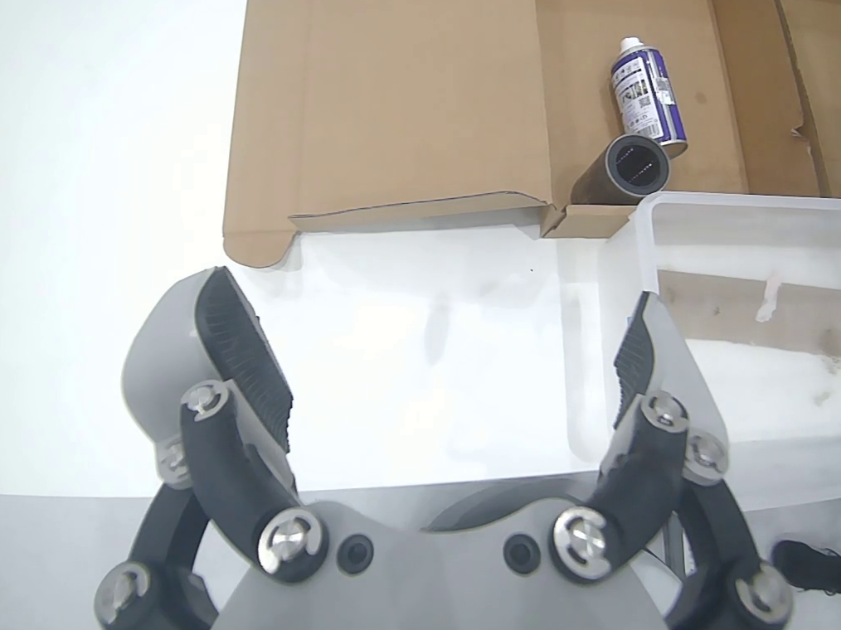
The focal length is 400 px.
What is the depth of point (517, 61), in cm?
31.0
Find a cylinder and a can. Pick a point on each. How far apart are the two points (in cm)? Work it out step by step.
Cylinder: at (628, 166), depth ≈ 30.5 cm
Can: at (645, 92), depth ≈ 33.0 cm
Gap in the image plane ≈ 7.6 cm
Depth gap = 33.0 − 30.5 = 2.5 cm
Total distance = √(gap in the image plane² + depth gap²) = √(7.6² + 2.5²) = 8.0 cm
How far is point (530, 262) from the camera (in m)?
0.34
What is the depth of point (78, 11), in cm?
37.9
